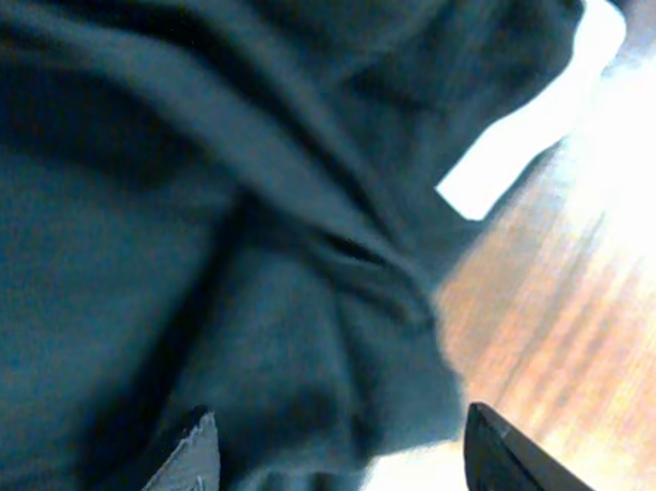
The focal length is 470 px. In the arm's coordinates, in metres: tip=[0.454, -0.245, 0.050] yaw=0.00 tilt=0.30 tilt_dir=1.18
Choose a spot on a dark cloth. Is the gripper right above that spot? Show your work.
Dark cloth: pixel (173, 238)
Where the gripper would land: (327, 366)
Offset right in the image: about -0.037 m
Offset up in the image: about 0.035 m
Image right, in the arm's axes = (cos(yaw), sin(yaw)) = (cos(0.00), sin(0.00)) = (1.000, 0.000)
Image up, in the arm's axes = (-sin(yaw), cos(yaw)) = (0.000, 1.000)
Move = offset right * image right + offset up * image up = -0.037 * (1.000, 0.000) + 0.035 * (0.000, 1.000) = (-0.037, 0.035) m
Goal = tip + move = (0.454, -0.245) + (-0.037, 0.035) = (0.417, -0.210) m
Distance to move = sqrt((-0.037)^2 + 0.035^2) = 0.051 m
Lined up (within 0.02 m)? 0.051 >= 0.02, so no
